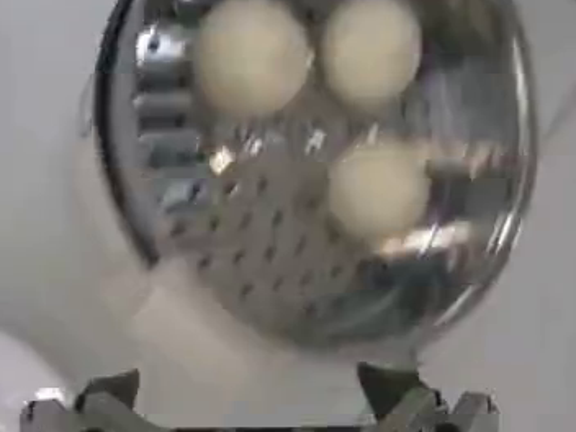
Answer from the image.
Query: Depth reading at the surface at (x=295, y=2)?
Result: That's 39 centimeters.
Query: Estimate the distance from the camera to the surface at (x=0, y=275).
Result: I'd say 40 centimeters.
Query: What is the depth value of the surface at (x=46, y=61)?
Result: Looks like 43 centimeters.
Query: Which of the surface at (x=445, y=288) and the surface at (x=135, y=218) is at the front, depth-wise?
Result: The surface at (x=135, y=218).
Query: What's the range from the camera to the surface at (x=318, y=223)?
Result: Looks like 39 centimeters.
